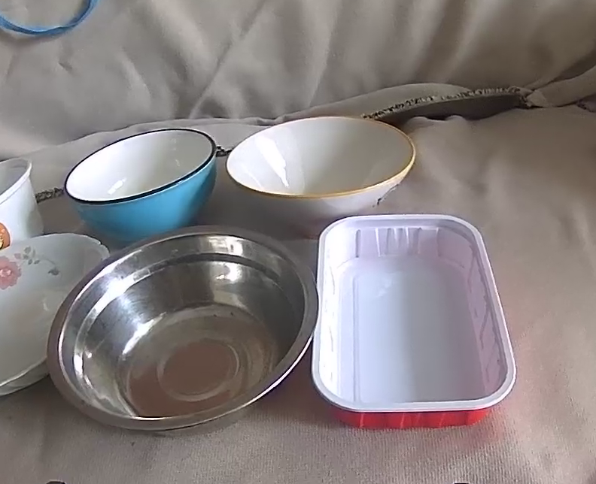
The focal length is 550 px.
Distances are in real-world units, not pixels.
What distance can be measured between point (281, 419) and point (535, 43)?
0.637 m

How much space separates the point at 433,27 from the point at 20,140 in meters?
0.570

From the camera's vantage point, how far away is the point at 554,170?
21.87 inches

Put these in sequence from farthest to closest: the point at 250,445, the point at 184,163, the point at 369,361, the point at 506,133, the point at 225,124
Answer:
the point at 225,124, the point at 506,133, the point at 184,163, the point at 369,361, the point at 250,445

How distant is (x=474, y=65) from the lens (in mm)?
714

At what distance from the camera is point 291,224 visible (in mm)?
451

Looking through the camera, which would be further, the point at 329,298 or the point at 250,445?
the point at 329,298

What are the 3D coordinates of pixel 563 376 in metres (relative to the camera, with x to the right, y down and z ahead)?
(0.179, 0.082, 0.339)

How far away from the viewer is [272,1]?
665mm

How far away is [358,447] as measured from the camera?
0.316 m

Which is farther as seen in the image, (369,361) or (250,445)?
(369,361)

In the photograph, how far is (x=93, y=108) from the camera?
2.309 ft

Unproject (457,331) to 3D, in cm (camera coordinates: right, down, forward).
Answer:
(11.2, 5.9, 37.9)

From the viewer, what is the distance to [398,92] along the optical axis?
70.4 cm

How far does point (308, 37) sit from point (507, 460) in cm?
56.3

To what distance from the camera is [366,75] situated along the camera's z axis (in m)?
0.725

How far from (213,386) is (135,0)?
1.688 feet

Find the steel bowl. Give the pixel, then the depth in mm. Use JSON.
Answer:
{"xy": [181, 329], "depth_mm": 401}
